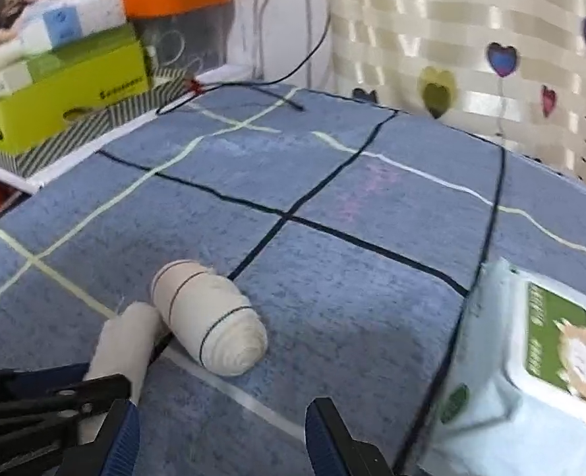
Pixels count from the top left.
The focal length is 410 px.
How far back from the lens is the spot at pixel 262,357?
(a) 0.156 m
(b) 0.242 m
(b)
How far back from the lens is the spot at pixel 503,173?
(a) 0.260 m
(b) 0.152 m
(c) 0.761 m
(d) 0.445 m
(d)
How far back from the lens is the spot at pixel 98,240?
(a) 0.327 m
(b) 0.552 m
(a)
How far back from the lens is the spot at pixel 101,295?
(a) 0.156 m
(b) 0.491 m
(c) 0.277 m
(c)
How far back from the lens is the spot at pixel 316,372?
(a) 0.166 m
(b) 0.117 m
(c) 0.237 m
(c)
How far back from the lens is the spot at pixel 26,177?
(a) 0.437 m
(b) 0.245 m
(a)
